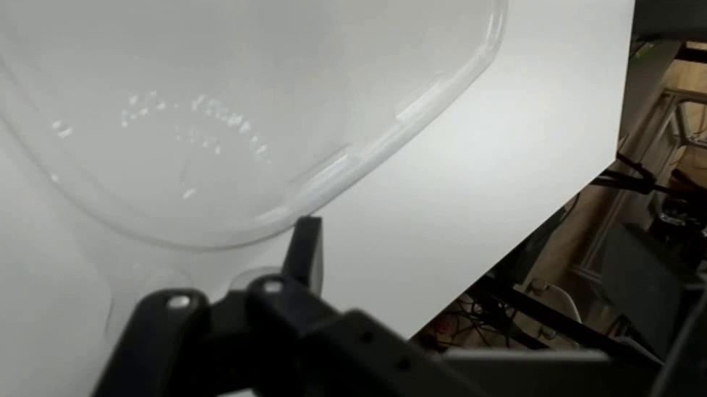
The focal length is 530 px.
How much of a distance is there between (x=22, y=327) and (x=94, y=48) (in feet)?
0.393

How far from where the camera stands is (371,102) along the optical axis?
0.315 metres

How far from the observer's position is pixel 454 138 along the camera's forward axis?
381 mm

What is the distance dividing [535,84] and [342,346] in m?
0.391

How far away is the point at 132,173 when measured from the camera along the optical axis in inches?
9.25

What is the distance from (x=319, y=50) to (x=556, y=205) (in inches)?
13.57

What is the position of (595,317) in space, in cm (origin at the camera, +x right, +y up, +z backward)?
(134.5, -66.3, -294.6)

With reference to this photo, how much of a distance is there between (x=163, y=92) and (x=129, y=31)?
2.9 cm

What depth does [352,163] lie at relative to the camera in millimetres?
322

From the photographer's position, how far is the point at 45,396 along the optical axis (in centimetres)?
24.4

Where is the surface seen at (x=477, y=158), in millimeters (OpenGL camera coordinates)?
(96, 32, -409)

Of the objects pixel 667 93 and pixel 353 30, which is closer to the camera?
pixel 353 30

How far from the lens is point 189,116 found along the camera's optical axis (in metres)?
0.243

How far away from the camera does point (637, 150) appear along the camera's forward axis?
285.7cm

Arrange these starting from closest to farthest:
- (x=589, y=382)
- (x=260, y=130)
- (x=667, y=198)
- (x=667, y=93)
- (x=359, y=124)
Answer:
(x=589, y=382) < (x=260, y=130) < (x=359, y=124) < (x=667, y=93) < (x=667, y=198)

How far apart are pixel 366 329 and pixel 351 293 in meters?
0.270

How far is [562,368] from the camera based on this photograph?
9.5 cm

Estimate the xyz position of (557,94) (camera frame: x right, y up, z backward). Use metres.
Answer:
(0.179, 0.092, -0.459)

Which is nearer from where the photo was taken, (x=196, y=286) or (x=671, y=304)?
(x=671, y=304)

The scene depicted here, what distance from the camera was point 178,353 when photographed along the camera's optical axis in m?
0.095

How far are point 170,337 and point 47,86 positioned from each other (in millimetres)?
148

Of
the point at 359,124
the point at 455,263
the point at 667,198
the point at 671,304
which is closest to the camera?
the point at 671,304

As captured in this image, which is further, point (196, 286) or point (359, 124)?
point (359, 124)
